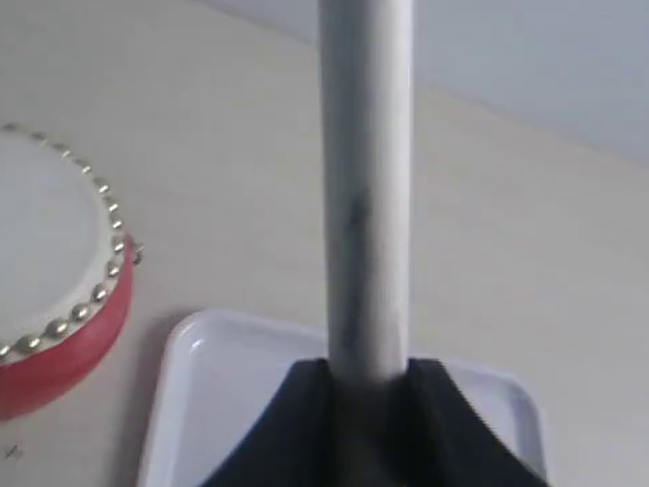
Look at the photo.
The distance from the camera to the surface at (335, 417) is 107mm.
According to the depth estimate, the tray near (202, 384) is 391mm from the camera.
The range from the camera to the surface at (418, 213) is 521mm.
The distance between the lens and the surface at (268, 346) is 416mm.
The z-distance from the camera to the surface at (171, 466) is 363mm.
